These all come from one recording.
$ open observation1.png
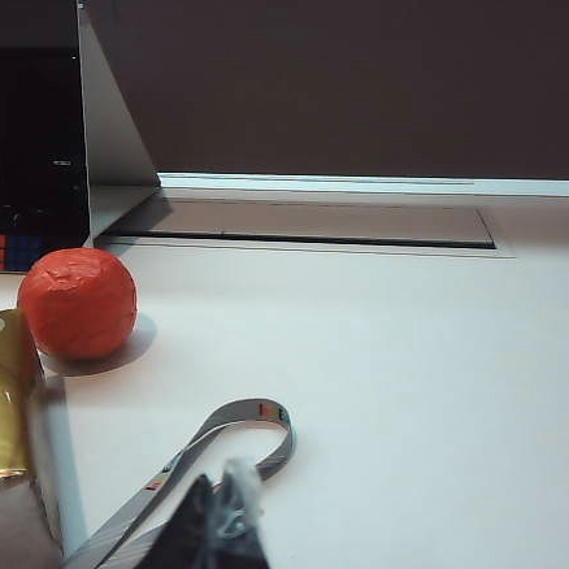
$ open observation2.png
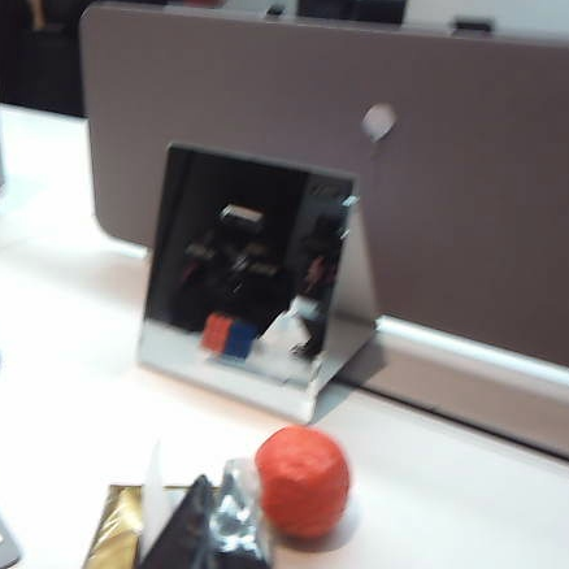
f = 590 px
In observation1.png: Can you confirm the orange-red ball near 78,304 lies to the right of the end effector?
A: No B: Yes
A
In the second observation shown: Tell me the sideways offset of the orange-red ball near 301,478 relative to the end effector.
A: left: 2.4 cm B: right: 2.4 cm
B
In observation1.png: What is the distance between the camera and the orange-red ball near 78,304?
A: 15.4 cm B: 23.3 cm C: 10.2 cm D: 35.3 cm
D
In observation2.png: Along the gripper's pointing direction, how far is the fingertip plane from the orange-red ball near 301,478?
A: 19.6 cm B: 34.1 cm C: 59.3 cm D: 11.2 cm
A
